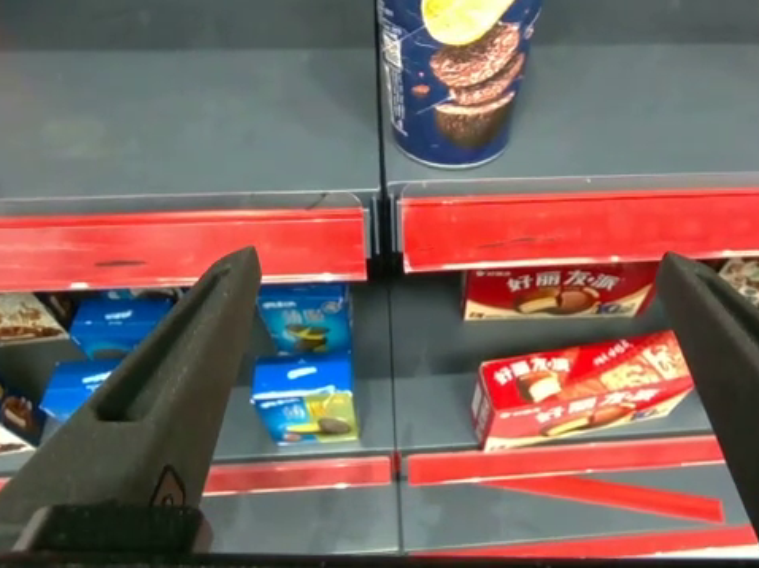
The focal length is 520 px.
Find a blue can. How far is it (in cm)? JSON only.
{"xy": [453, 37], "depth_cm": 22.5}
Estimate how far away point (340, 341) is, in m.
0.573
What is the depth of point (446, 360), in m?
0.619
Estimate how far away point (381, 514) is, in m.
0.649
